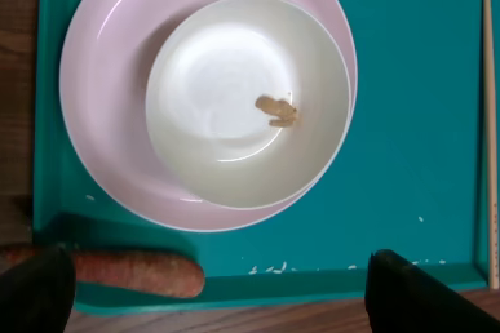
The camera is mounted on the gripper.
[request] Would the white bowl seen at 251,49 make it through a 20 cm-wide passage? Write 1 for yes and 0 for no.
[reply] 1
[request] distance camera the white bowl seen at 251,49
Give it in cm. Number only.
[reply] 27.2
